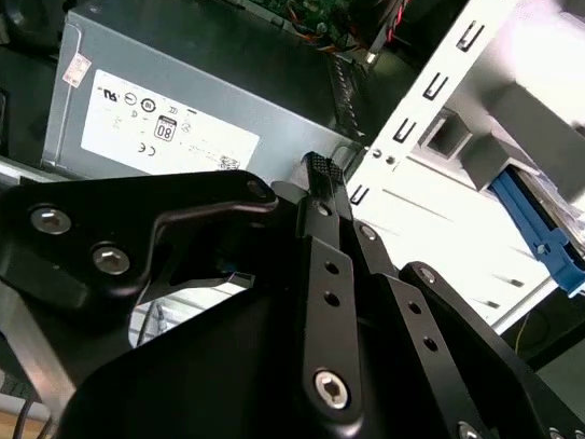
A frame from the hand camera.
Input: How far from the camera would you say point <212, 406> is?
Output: Approx. 6.2 centimetres.
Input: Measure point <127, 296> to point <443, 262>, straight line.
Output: Approx. 44.0 centimetres.
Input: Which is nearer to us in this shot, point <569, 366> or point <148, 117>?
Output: Point <148, 117>.
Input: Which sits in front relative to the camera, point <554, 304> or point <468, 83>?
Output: Point <468, 83>.
